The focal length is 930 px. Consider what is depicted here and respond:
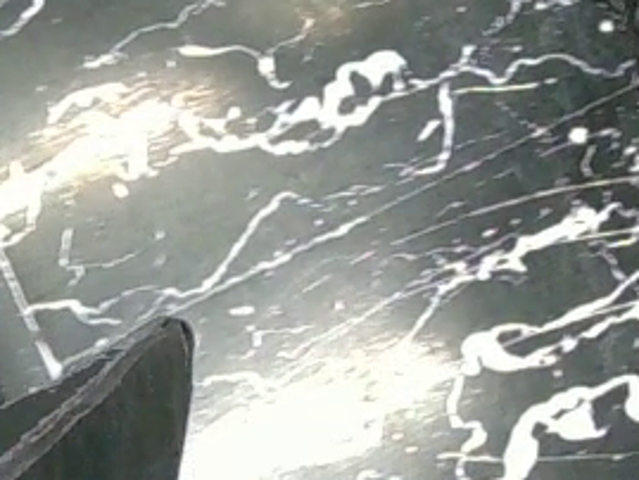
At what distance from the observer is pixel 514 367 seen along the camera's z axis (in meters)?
0.40

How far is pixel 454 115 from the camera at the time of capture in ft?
1.32

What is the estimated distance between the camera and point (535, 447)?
15.58 inches

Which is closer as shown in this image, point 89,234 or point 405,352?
point 405,352

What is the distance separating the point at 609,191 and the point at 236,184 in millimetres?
164

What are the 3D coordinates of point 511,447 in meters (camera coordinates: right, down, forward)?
(0.084, 0.090, 0.398)

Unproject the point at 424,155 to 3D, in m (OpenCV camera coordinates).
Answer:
(0.046, -0.037, 0.406)

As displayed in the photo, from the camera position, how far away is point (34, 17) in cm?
44.0

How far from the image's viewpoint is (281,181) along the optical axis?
1.371 ft

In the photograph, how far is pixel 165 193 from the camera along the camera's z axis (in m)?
0.43

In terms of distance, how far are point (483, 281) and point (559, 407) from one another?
63 millimetres

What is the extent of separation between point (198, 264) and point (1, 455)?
329 mm

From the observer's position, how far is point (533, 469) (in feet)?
1.30

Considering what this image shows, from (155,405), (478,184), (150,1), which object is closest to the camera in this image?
(155,405)

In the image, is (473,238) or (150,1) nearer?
(473,238)

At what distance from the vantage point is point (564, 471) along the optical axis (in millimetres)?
393

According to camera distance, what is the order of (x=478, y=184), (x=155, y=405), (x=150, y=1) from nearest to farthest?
1. (x=155, y=405)
2. (x=478, y=184)
3. (x=150, y=1)

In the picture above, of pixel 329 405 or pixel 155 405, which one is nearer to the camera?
pixel 155 405

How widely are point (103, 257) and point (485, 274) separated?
17.2 centimetres

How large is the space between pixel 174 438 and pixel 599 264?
0.29 m

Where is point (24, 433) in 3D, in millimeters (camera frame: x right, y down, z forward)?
(-31, 20, 102)

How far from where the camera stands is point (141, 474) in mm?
124

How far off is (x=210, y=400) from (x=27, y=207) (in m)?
0.12
